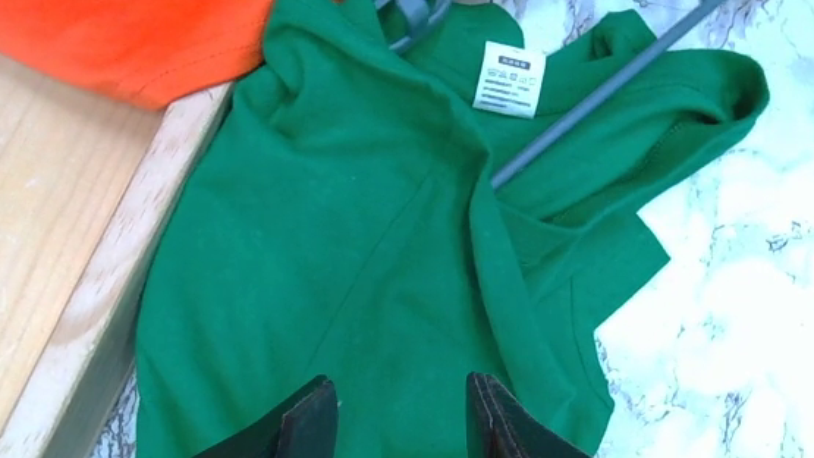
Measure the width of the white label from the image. 30 mm
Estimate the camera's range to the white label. 276 mm
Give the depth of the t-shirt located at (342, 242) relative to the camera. 255 mm
